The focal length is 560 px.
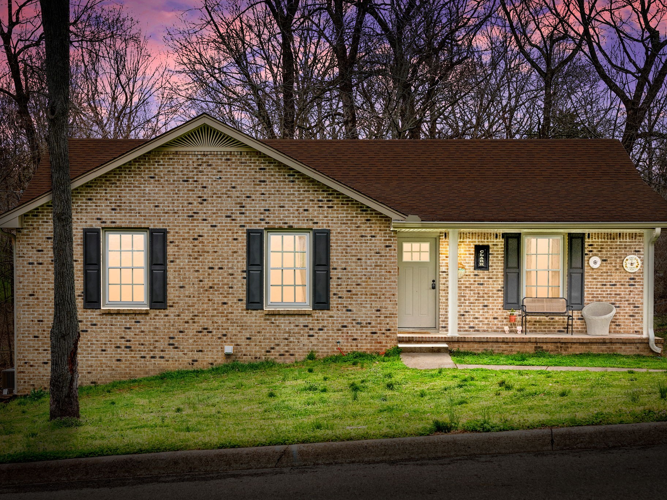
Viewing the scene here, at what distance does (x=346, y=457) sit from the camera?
584 cm

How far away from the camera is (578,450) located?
5949 millimetres

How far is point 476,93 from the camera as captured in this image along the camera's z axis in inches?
952

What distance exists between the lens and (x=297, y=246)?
11.7 m

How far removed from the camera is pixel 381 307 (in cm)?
1152

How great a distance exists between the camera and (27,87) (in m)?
20.0

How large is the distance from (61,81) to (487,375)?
768 centimetres

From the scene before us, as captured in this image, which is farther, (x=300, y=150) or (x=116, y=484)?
(x=300, y=150)

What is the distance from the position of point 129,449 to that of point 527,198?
1013cm

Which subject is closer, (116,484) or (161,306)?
(116,484)

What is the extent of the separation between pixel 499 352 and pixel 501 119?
14791mm

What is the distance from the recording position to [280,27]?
2334 cm

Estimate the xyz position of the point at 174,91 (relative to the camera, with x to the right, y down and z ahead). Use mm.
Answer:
(-6827, -6794, 24133)

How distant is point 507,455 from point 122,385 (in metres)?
7.58

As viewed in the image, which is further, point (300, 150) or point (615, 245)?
point (300, 150)

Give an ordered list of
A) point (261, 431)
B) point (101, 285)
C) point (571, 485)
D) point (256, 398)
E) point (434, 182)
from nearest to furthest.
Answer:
point (571, 485) → point (261, 431) → point (256, 398) → point (101, 285) → point (434, 182)

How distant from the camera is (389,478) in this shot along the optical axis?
5322mm

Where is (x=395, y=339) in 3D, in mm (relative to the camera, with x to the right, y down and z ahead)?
(1272, 1825, 11537)

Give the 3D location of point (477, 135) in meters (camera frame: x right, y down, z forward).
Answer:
(6.07, -4.83, 23.96)

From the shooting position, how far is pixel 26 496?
17.2 feet

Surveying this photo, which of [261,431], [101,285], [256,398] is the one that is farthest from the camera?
[101,285]

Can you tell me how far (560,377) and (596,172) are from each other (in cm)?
705

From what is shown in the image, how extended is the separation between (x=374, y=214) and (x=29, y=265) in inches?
273
